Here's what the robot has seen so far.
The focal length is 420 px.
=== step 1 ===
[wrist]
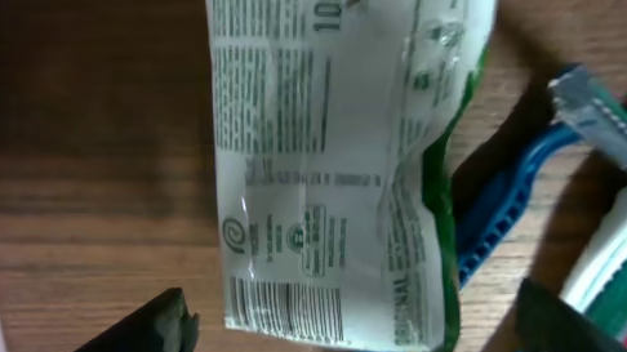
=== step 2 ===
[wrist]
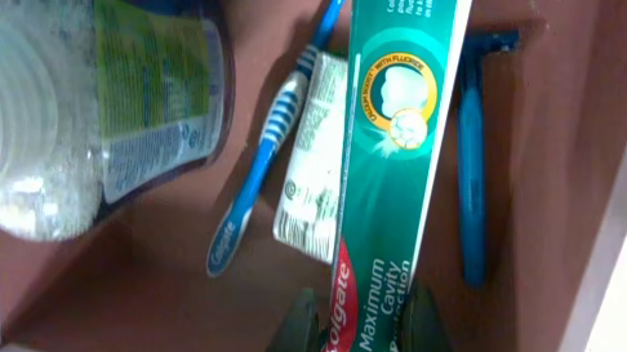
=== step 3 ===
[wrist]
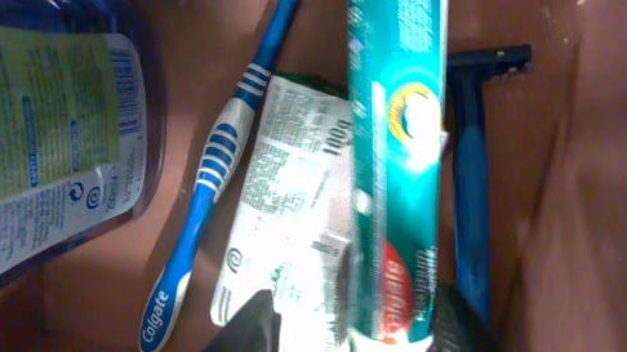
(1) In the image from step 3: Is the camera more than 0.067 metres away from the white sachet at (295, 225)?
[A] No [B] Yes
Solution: B
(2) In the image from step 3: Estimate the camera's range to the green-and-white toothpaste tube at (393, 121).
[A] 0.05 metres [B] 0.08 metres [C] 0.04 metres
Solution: B
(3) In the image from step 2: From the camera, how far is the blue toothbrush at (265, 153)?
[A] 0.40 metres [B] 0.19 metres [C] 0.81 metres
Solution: B
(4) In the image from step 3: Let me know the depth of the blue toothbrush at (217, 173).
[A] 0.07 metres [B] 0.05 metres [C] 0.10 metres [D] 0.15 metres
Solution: D
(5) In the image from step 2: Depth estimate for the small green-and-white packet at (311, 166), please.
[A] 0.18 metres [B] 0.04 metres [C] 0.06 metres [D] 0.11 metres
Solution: A
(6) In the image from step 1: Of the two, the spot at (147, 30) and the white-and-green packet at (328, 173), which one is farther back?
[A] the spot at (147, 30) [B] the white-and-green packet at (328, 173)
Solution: A
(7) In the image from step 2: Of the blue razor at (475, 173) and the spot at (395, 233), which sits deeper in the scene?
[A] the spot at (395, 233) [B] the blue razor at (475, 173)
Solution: B
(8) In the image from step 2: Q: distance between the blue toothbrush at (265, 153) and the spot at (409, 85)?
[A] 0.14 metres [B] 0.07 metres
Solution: A
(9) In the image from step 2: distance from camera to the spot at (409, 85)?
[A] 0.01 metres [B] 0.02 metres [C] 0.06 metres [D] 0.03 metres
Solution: C
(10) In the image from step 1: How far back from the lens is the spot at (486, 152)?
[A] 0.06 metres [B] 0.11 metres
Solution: B
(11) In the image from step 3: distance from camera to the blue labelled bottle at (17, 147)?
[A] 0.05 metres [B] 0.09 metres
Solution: B
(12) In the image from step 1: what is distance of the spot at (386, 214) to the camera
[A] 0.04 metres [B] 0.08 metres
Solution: B
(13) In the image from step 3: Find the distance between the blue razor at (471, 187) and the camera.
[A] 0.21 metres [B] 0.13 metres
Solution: B
